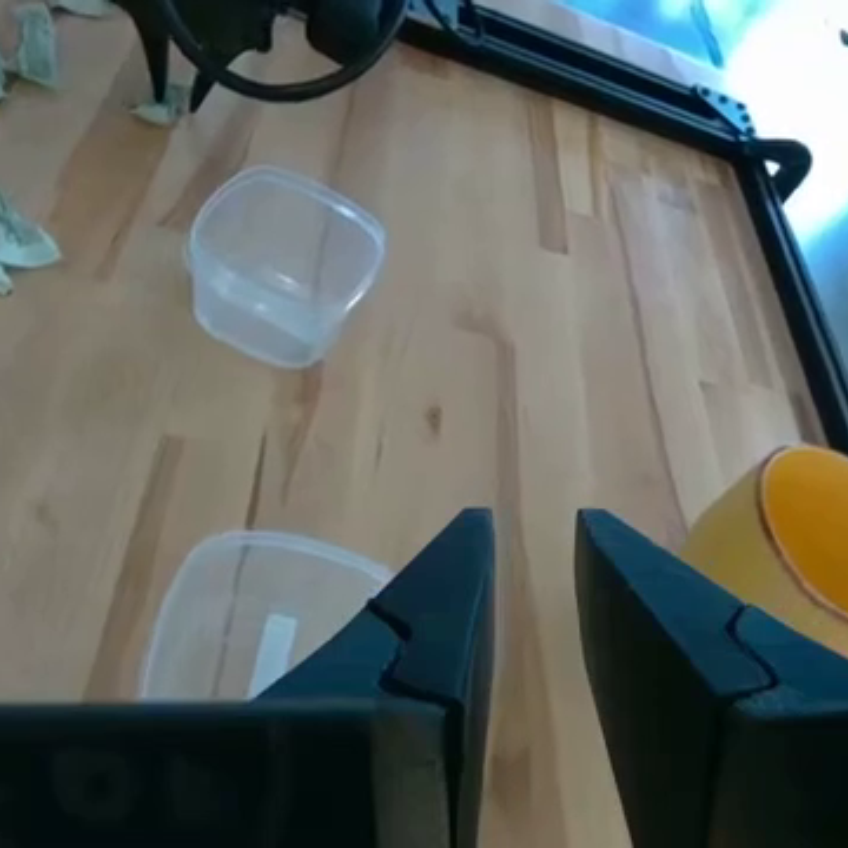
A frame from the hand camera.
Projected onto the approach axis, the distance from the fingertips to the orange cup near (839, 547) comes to 19.9 centimetres.
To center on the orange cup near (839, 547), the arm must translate right.
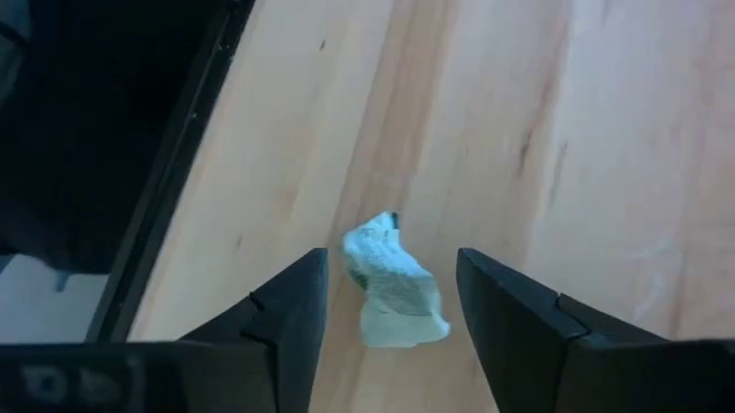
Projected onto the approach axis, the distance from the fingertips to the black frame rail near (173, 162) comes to 6.9 centimetres.
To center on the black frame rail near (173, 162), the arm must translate left.
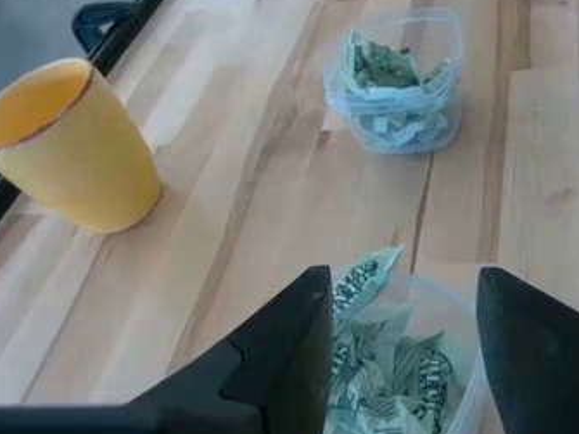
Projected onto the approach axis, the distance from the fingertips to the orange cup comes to 22.4 centimetres.
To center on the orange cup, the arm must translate left.
